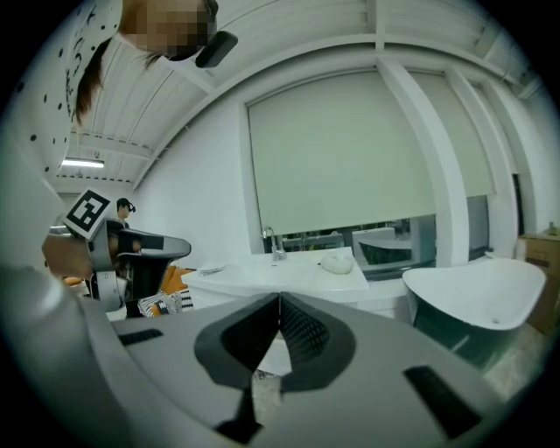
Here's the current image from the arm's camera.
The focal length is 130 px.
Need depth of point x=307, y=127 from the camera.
40.2 inches

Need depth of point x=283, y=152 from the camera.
44.2 inches

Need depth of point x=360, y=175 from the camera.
35.2 inches

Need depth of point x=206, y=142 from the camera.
50.6 inches

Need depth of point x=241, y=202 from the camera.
43.7 inches

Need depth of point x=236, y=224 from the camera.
44.7 inches

